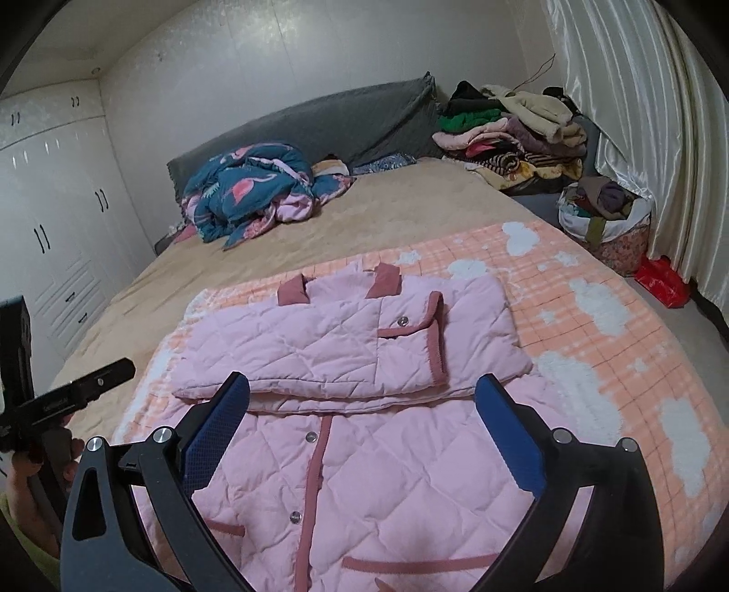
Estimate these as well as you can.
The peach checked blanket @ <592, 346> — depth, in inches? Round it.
Somewhere near 12 in.
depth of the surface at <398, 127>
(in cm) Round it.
It's 165 cm away.
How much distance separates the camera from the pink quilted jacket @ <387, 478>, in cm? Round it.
The depth is 23 cm.
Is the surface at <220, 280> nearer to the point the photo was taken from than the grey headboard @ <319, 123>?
Yes.
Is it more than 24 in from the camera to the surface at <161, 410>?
No.
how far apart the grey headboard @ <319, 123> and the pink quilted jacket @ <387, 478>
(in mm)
The distance is about 2031 mm.
